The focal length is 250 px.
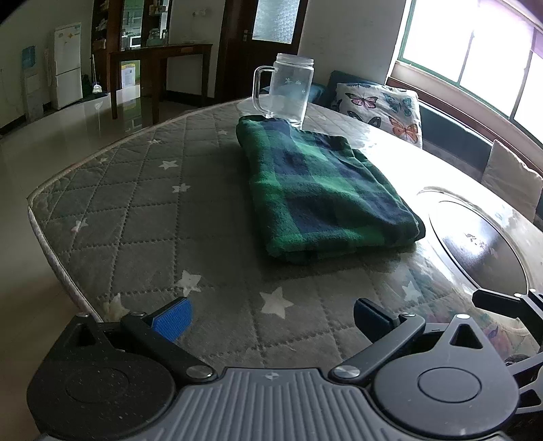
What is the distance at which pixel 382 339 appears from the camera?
7.7 cm

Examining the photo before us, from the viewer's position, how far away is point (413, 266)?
235mm

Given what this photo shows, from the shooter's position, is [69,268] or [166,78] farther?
[166,78]

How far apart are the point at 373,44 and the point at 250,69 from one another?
1312 mm

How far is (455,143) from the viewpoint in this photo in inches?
56.06

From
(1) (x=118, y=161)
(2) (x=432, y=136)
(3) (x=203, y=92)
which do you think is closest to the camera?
(1) (x=118, y=161)

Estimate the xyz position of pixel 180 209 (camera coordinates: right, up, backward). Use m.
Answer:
(-0.094, 0.030, -0.242)

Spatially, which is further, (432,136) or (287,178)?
(432,136)

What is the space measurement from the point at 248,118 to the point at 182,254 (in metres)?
0.244

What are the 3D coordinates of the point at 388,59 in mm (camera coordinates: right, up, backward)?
(892, 1400, -1445)

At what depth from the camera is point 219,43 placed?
1.942 m

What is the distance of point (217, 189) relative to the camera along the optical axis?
0.274 meters

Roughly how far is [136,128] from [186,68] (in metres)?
0.938

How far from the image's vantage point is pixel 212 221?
0.774ft

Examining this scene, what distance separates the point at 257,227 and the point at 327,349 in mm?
129

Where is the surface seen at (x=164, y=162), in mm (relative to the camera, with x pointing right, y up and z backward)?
(-145, 101, -301)

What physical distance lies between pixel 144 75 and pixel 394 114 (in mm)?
3048

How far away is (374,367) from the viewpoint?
0.204ft

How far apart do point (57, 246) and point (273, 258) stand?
214mm

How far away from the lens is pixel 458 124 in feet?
4.433

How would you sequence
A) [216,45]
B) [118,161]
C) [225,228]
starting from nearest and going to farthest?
[225,228]
[118,161]
[216,45]

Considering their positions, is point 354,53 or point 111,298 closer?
point 111,298

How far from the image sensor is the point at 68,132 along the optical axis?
1.959 metres
